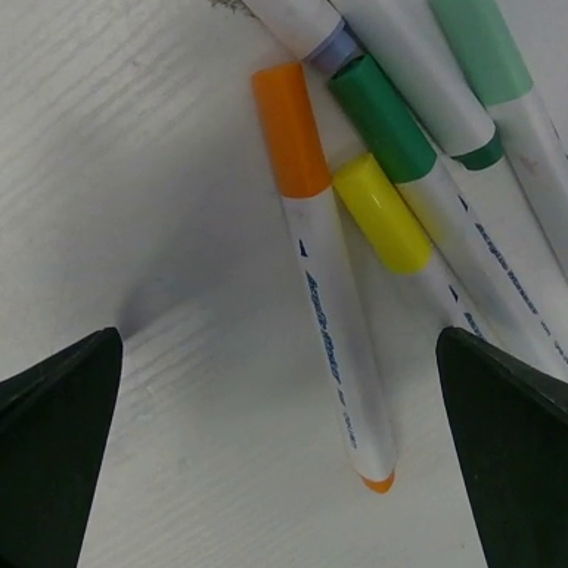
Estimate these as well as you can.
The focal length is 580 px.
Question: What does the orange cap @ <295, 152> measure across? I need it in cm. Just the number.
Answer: 1.2

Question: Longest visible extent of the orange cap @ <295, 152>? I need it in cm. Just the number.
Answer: 3.0

